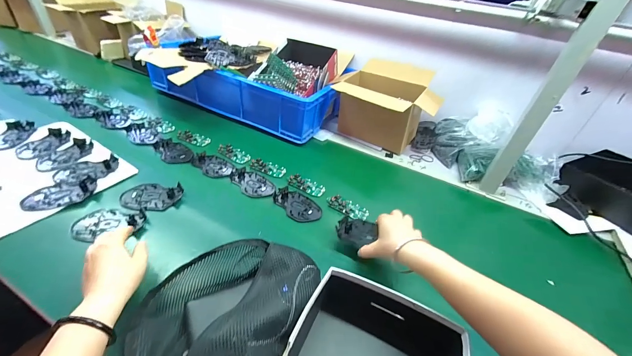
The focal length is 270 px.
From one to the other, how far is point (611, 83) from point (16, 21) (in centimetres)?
234.0

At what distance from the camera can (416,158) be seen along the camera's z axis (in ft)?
2.706

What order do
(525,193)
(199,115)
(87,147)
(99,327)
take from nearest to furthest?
(99,327) → (87,147) → (525,193) → (199,115)

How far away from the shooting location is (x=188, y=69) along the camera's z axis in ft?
2.522

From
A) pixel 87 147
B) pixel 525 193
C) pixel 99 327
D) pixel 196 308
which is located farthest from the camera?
pixel 525 193

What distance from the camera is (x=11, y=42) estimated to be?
4.365 ft

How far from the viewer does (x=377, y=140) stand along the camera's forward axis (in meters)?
0.849

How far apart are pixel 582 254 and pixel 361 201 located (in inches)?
21.30

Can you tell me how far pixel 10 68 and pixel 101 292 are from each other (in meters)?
1.156

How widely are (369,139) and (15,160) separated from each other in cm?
88.1

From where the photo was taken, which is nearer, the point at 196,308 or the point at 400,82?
the point at 196,308

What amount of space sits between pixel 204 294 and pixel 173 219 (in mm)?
207

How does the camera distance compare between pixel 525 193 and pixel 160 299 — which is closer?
pixel 160 299

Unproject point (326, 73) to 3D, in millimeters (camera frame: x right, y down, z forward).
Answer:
(32, -314, 816)

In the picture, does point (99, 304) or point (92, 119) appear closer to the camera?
point (99, 304)

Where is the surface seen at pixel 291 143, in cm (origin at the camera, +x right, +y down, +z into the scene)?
(-7.4, -10.2, 81.7)

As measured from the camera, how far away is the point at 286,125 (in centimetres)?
78.8

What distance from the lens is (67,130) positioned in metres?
0.692

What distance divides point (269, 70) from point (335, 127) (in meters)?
0.280

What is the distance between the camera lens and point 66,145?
0.656 meters

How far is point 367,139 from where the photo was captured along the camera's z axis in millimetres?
873

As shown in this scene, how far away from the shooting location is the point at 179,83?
73.2 cm

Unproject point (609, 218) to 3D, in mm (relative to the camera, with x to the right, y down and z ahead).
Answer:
(769, 107, 712)
